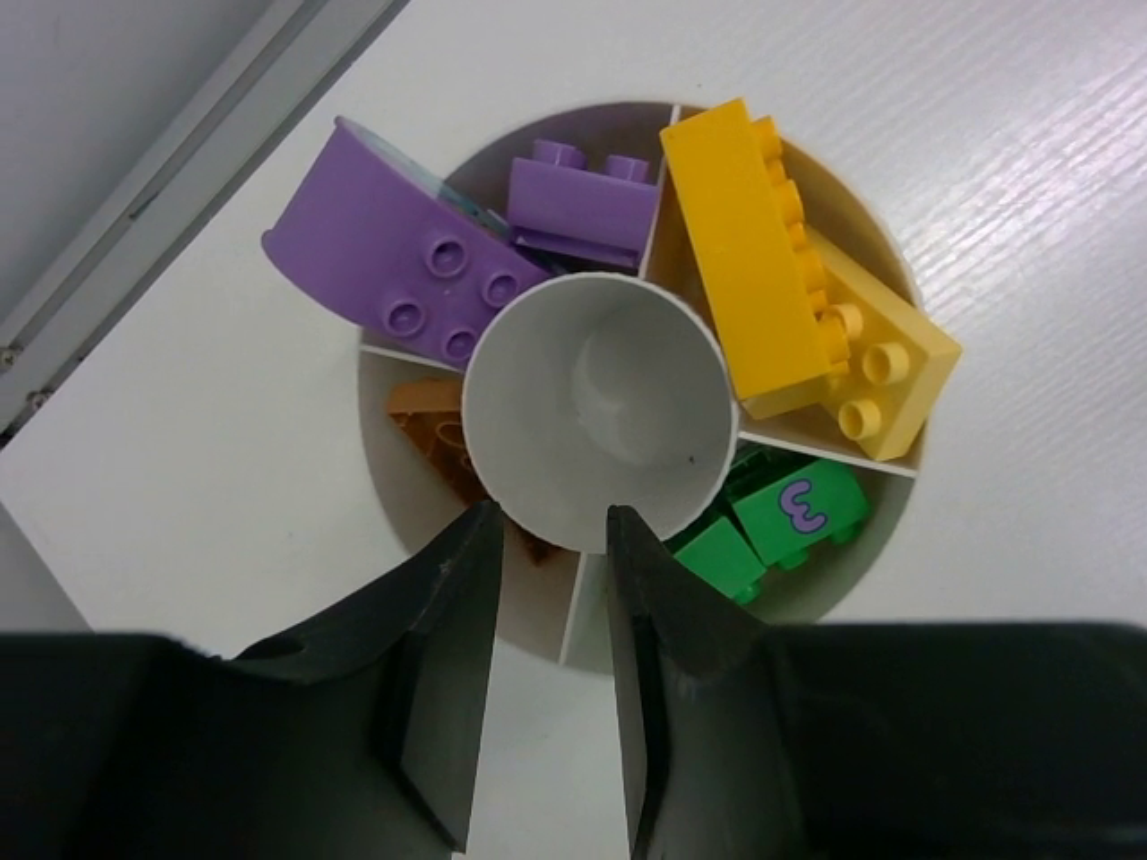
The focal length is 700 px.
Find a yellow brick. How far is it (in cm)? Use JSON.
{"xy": [762, 276], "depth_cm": 14.5}
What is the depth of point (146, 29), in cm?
29.4
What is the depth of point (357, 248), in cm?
14.4
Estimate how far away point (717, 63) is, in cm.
24.5
